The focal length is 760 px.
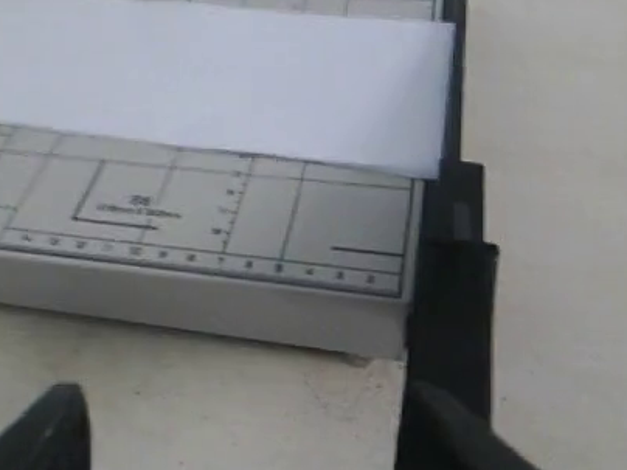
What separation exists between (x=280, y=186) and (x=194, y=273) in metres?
0.049

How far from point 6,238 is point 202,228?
69 millimetres

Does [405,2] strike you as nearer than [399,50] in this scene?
No

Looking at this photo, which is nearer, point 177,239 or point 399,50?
point 177,239

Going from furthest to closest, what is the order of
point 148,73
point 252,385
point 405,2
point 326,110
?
point 405,2 → point 148,73 → point 326,110 → point 252,385

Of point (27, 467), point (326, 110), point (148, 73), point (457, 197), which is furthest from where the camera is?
point (148, 73)

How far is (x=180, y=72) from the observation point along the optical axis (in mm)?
328

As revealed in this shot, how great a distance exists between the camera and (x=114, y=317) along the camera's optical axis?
0.893 ft

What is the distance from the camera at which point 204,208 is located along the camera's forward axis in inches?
10.62

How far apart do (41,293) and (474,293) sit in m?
0.154

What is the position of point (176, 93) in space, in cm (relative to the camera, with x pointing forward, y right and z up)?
(31.7, -5.7, 5.9)

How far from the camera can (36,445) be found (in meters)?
0.091

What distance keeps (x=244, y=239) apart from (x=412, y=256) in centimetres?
5.6

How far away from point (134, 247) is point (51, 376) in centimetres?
5.6

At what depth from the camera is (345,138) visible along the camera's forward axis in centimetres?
29.5

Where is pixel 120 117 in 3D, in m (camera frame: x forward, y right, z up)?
(0.307, -0.079, 0.048)

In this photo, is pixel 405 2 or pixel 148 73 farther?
pixel 405 2

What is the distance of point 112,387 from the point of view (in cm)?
26.2

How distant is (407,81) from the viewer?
31.9 cm

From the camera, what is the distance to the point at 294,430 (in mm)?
250

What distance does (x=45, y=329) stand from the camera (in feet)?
0.915

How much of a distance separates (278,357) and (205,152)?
0.273ft

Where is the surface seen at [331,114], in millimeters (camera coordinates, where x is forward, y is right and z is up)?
(306, 7, 48)
